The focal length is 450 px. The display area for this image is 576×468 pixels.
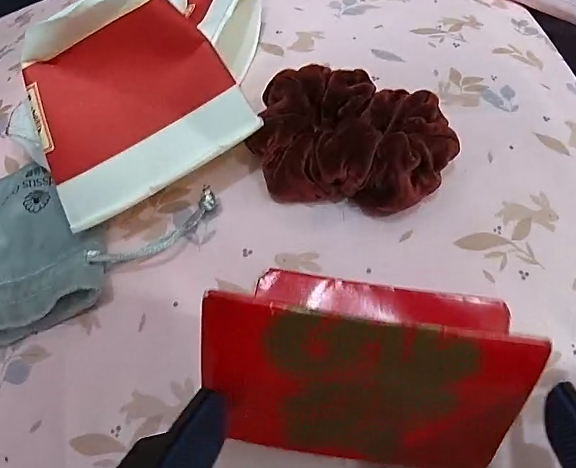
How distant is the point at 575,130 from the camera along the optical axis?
193 millimetres

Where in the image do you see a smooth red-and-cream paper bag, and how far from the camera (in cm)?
(135, 107), 15.8 cm

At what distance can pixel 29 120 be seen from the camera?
167mm

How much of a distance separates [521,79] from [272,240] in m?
0.17

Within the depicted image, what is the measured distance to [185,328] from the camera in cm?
15.5

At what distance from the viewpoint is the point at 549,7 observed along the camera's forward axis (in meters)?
0.26

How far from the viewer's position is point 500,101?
207 millimetres

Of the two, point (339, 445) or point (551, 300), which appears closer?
point (339, 445)

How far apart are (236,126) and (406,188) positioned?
0.07 meters

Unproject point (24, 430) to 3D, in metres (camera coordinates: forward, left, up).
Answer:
(0.138, 0.106, -0.071)

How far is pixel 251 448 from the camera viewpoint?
0.428 feet

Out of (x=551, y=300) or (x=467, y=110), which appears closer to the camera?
(x=551, y=300)

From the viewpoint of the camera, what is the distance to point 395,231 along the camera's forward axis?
169 mm

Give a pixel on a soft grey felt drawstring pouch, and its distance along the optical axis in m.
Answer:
[23,258], 0.171 m

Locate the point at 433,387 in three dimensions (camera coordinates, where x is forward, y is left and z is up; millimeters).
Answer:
(105, -37, -40)

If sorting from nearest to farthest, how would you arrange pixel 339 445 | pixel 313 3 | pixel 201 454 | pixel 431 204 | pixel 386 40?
pixel 201 454 < pixel 339 445 < pixel 431 204 < pixel 386 40 < pixel 313 3

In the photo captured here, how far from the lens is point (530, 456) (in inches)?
4.61

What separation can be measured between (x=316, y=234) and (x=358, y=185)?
0.02 metres

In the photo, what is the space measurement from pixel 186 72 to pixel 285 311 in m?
0.10
